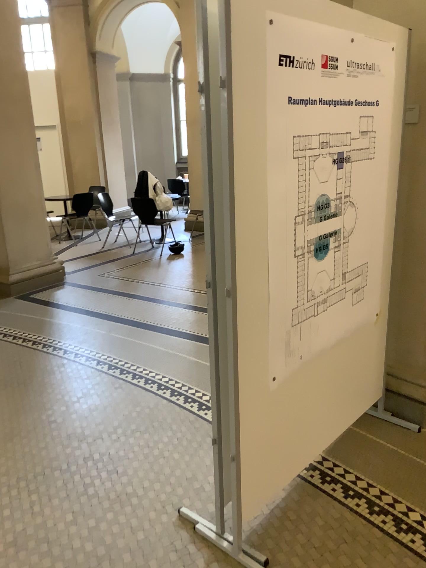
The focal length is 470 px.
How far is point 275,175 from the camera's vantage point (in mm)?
1530

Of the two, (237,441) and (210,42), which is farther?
(237,441)

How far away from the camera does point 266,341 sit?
1664mm

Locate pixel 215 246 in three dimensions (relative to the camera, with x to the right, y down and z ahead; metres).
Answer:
(0.00, -0.12, 1.56)

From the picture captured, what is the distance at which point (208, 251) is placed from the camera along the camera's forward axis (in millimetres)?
1572

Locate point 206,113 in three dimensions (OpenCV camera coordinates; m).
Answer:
(-0.02, -0.51, 1.42)

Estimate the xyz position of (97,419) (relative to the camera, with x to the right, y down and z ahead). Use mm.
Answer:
(-663, 781, 2699)

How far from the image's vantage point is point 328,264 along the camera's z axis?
6.21 feet

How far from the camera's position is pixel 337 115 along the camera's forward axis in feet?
5.78

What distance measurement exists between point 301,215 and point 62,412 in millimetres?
1914

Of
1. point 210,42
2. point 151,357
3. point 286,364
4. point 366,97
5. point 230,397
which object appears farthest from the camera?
point 151,357

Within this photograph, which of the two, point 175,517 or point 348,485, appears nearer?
point 175,517

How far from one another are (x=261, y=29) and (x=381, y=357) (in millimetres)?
1802

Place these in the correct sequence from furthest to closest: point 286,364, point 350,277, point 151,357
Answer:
1. point 151,357
2. point 350,277
3. point 286,364

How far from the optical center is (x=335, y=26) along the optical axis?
165cm

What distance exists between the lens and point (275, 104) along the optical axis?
1476mm

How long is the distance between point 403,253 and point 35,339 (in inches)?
115

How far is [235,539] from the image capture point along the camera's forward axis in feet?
5.73

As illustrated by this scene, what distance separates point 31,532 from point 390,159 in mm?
2241

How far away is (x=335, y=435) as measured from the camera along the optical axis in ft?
7.41

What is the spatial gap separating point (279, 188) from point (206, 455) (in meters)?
1.43

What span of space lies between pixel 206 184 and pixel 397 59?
120cm

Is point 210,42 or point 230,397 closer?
point 210,42
